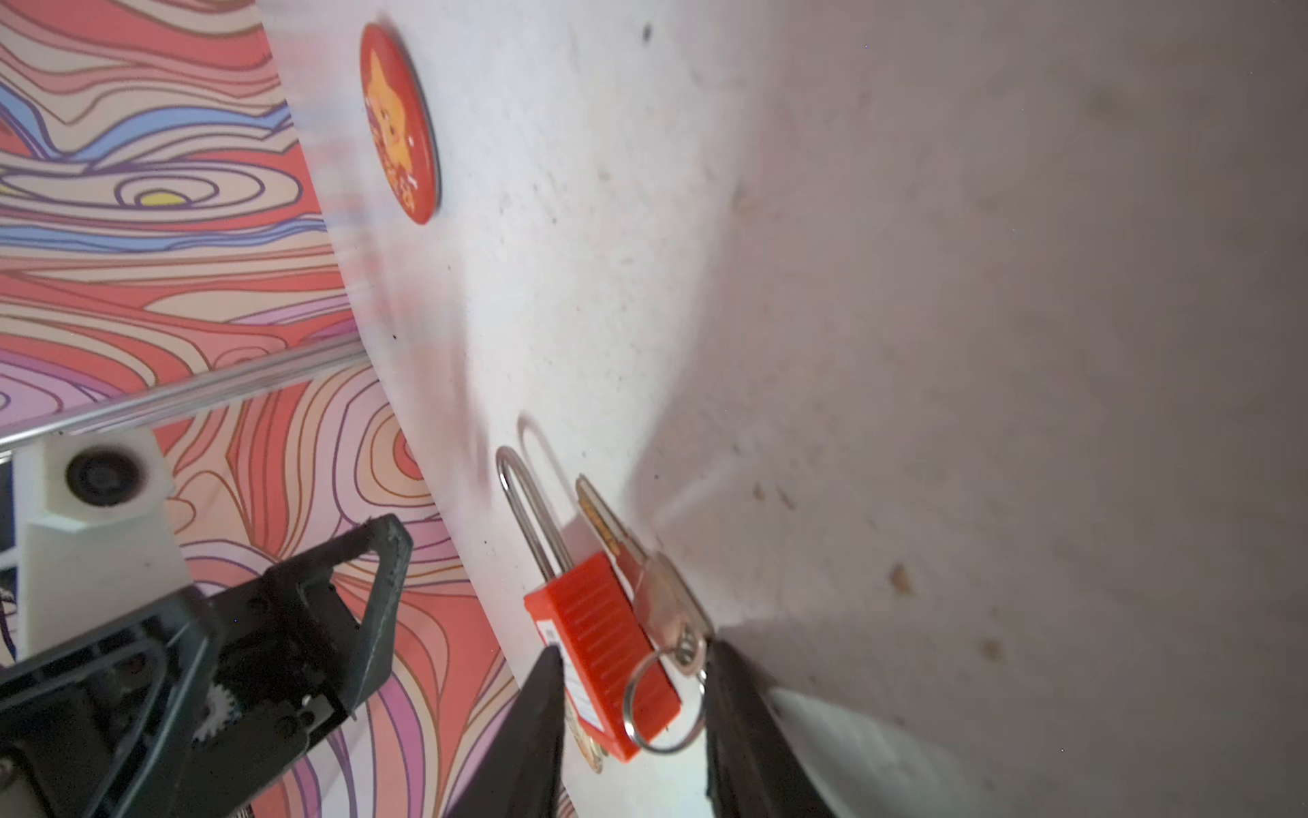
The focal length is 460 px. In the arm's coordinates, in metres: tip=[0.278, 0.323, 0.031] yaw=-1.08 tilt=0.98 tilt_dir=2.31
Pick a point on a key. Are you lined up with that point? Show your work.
Key: at (641, 563)
Spot straight below the gripper: (676, 627)
Gap right in the image: about -0.015 m
Gap up in the image: about 0.004 m
Image right, in the arm's axes = (cos(yaw), sin(yaw)) = (cos(-1.08), sin(-1.08)) = (0.471, -0.882)
Image up, in the arm's axes = (-sin(yaw), cos(yaw)) = (0.882, 0.471)
Move = gap right * image right + gap up * image up = -0.015 * (0.471, -0.882) + 0.004 * (0.882, 0.471) = (-0.004, 0.015) m
New position = tip + move = (0.278, 0.323) + (-0.004, 0.015) = (0.274, 0.338) m
Distance to move = sqrt((-0.004)^2 + 0.015^2) = 0.016 m
Lined up (within 0.02 m)? 0.016 < 0.02, so yes
